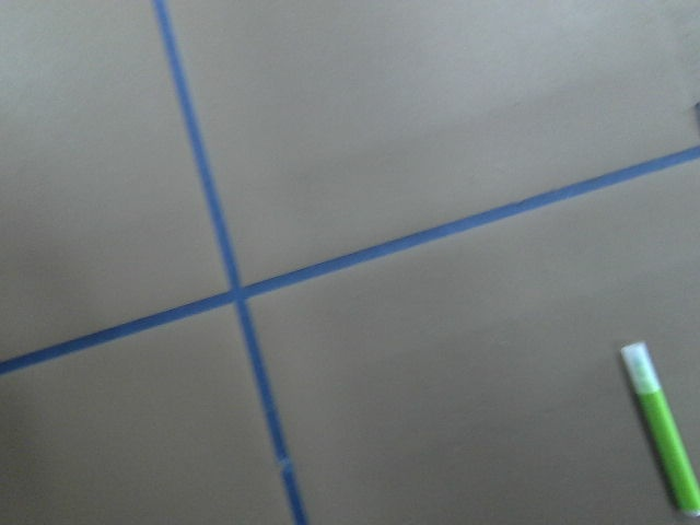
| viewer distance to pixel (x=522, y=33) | 0.420 m. |
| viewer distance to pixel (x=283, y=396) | 0.395 m. |
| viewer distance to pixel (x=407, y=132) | 0.413 m. |
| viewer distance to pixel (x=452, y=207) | 0.408 m. |
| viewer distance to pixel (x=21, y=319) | 0.399 m. |
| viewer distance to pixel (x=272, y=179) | 0.409 m. |
